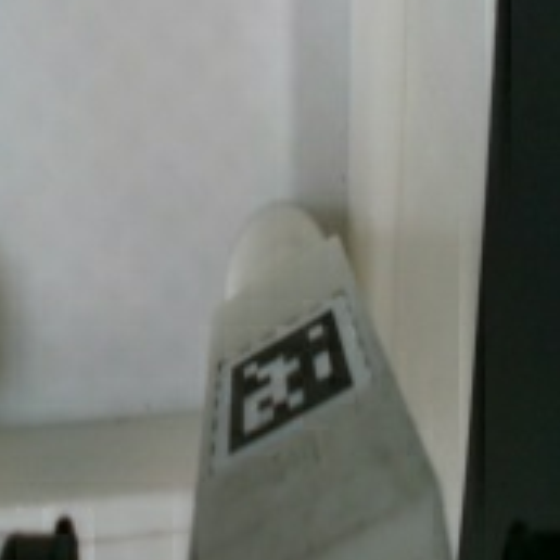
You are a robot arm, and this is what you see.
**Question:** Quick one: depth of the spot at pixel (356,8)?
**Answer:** It's about 12.9 centimeters away.

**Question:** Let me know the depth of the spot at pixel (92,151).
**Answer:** I'd say 13.4 centimeters.

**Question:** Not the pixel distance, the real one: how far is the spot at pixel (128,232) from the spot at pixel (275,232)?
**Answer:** About 4.0 centimeters apart.

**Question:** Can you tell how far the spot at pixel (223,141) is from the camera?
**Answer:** I'd say 13.8 centimeters.

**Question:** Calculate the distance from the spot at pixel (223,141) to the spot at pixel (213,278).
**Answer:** About 2.2 centimeters apart.

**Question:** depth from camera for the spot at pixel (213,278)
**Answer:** 14.4 centimeters, roughly.

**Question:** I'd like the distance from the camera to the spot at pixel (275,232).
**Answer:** 13.4 centimeters.

